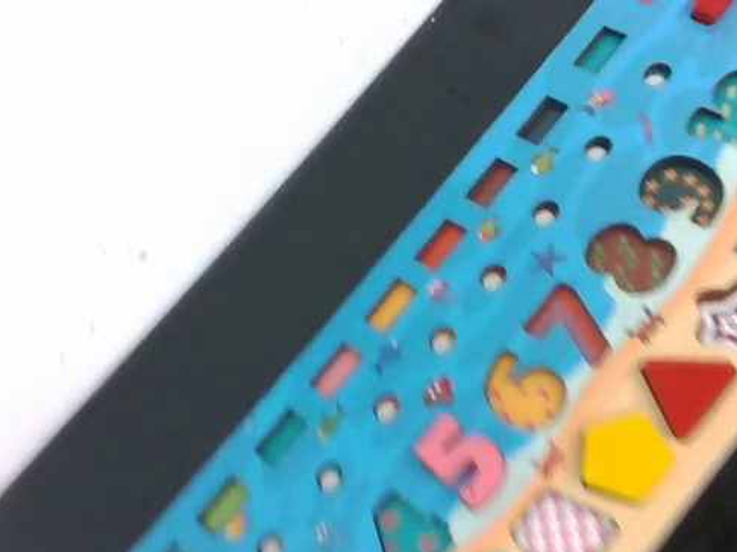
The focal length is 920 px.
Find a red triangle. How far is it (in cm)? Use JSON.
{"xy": [689, 392], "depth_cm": 36.4}
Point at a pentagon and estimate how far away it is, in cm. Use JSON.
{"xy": [627, 457], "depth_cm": 35.9}
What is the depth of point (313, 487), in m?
0.40
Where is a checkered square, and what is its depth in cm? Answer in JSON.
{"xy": [564, 539], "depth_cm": 35.8}
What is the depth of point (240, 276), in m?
0.47
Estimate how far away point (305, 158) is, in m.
0.49
